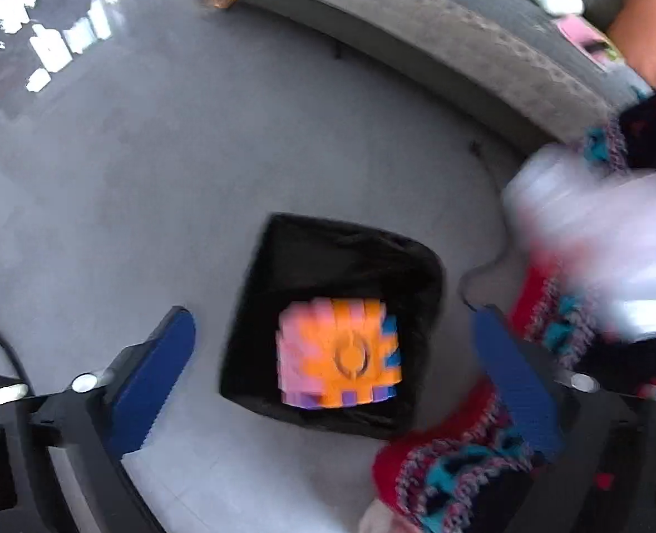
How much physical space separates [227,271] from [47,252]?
638mm

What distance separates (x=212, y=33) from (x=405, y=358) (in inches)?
55.95

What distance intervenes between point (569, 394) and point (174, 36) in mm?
1690

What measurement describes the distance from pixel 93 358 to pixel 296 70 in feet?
3.641

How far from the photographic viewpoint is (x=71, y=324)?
0.747 metres

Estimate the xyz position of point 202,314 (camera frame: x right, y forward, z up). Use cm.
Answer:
(-29.8, 77.7, -11.8)

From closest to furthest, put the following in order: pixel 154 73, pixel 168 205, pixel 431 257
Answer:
pixel 431 257 → pixel 168 205 → pixel 154 73

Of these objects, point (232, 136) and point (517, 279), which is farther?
point (232, 136)

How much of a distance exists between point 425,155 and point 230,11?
114.0 centimetres

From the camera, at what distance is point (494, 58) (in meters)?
0.600

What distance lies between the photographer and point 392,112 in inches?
39.18

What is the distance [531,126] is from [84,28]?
2431 mm

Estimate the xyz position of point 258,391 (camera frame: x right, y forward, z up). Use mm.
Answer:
(-129, 607, -237)

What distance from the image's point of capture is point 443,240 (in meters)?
0.853

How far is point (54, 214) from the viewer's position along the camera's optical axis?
2.820 feet

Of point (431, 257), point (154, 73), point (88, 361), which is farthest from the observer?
point (154, 73)

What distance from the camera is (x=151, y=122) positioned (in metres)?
0.984

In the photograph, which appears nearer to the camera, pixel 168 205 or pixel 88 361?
pixel 88 361

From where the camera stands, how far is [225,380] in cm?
51.5

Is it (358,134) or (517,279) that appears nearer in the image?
(517,279)

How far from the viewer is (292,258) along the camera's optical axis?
26.41 inches

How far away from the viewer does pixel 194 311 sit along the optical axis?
2.553ft

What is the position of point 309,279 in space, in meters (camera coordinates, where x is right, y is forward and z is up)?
(-0.036, 0.687, -0.025)
